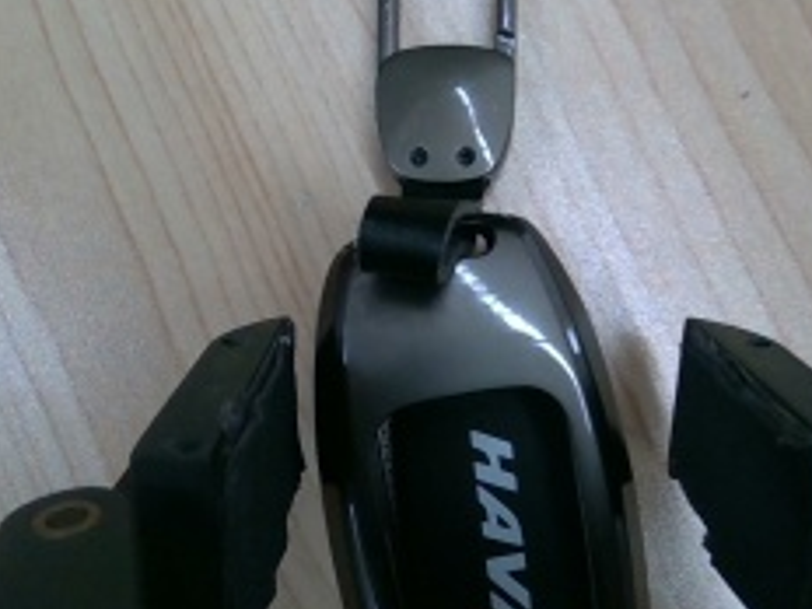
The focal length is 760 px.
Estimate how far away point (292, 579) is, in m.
0.116
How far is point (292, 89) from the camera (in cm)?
12.1
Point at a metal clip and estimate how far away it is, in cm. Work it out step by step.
Pixel: (446, 85)
Edges: (380, 57), (513, 60)
Size in pixels = √((513 − 380)² + (60 − 57)²) = 133 px
Real size ≈ 2.0 cm
Distance = focal length × real size ÷ size in pixels = 760 × 2.0 ÷ 133 = 11.4 cm
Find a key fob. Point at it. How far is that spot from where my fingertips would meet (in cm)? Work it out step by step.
Where the fingertips would meet: at (482, 376), depth ≈ 11.2 cm
Key fob: at (467, 428), depth ≈ 9.9 cm
Forward = object depth − fingertip depth = 9.9 − 11.2 = -1.3 cm
Right of the fingertips ≈ -0.3 cm
Down from the fingertips ≈ 0.6 cm
Distance = √(forward² + right² + down²) = √((-1.3)² + (-0.3)² + 0.6²) = 1.5 cm
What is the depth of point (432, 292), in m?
0.096
